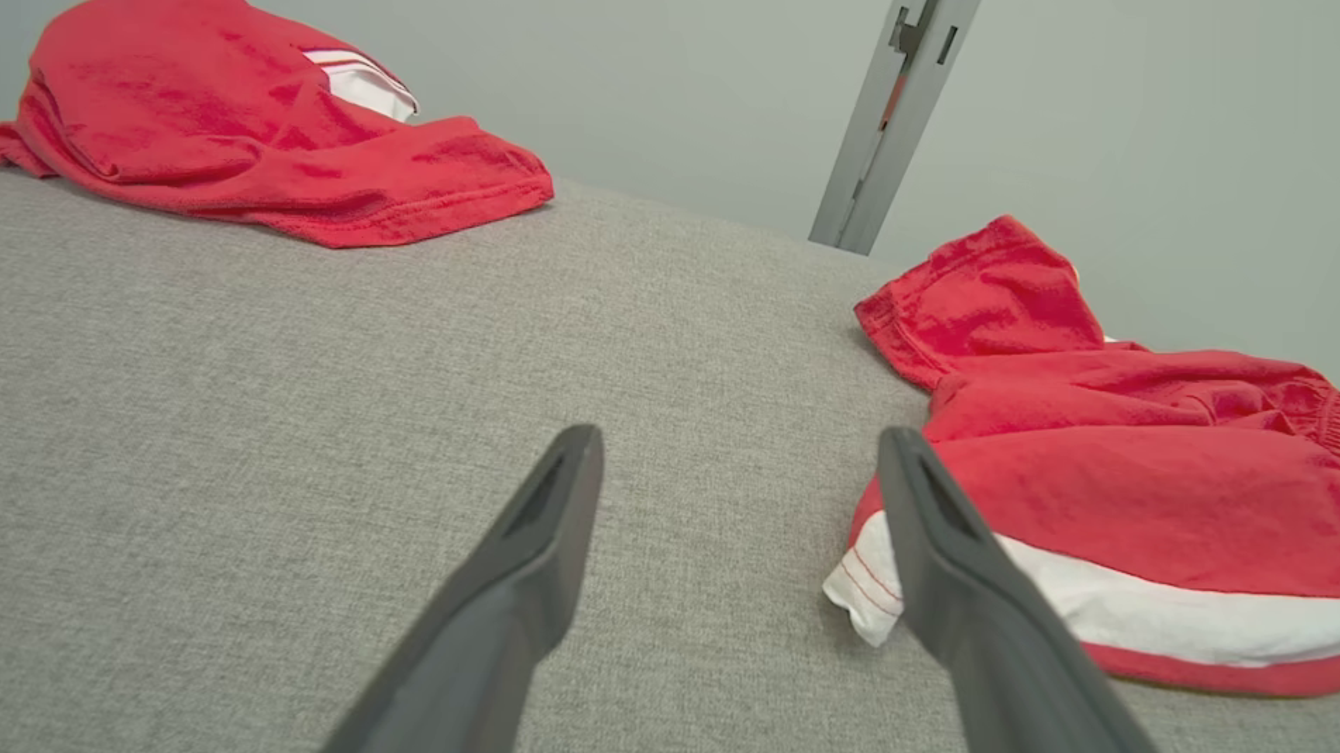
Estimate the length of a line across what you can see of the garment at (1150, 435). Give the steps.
Physical size: about 25.2 cm
Opposite edges: (1000, 219), (1329, 692)
Size in pixels = sqrt((1329 - 1000)^2 + (692 - 219)^2) = 576 px
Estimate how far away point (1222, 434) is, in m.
0.28
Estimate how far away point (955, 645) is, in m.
0.08
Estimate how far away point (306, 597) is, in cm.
17.7
